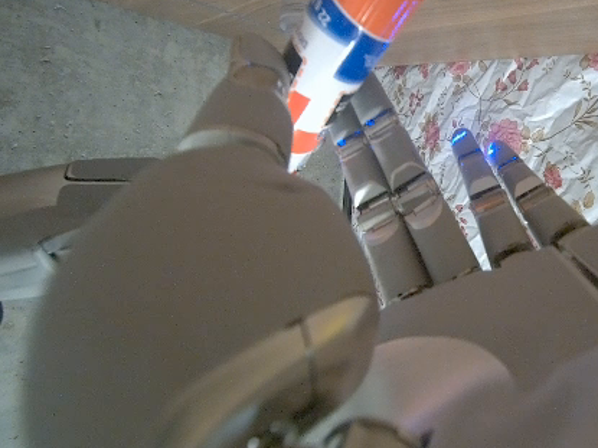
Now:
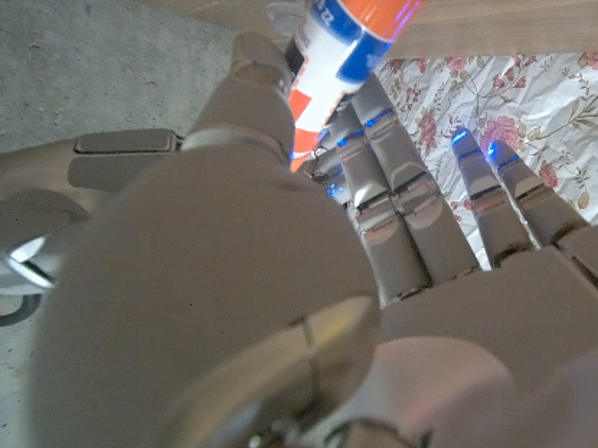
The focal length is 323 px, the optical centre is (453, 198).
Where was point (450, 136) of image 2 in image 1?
[452, 138]
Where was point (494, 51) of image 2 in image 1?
[497, 54]
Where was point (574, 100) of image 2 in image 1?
[576, 101]
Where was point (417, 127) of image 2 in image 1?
[420, 131]
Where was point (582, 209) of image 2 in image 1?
[587, 209]
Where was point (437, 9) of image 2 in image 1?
[441, 15]
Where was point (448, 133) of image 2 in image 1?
[451, 136]
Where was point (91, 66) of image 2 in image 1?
[101, 79]
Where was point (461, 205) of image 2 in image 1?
[466, 208]
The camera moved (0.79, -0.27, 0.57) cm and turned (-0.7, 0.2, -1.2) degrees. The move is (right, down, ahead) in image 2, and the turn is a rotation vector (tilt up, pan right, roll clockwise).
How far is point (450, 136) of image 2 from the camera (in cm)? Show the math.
Same point in image 1: (452, 138)
Lens distortion: small
With the camera's turn undone = (452, 138) rotated by (0.7, -0.2, 1.2) degrees = (452, 134)
Disparity in x = 452 - 450 = 2 px, too small to triangulate
Depth by eye: about 68.9 cm
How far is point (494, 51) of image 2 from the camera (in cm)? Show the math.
Same point in image 1: (497, 54)
Lens distortion: small, but non-square pixels can throw off triangulation
Depth by eye: about 57.6 cm
